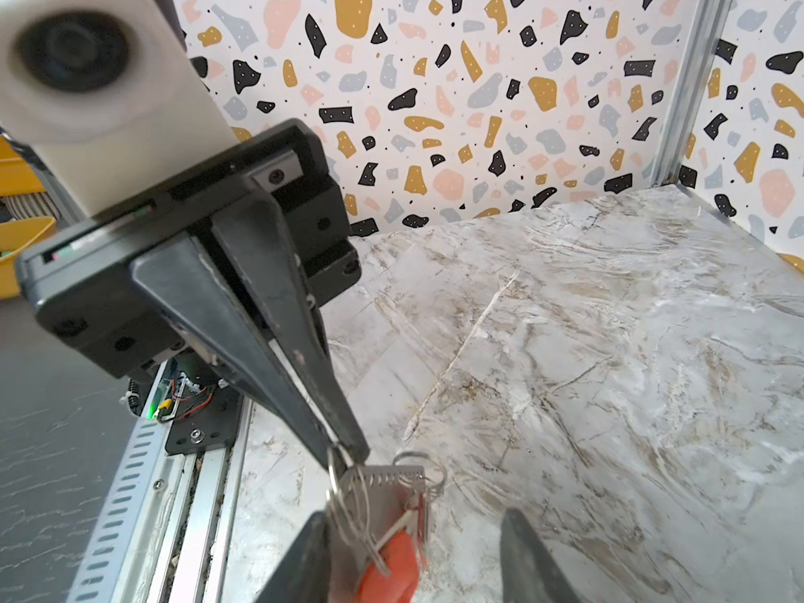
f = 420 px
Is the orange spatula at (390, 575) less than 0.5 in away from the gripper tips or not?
No.
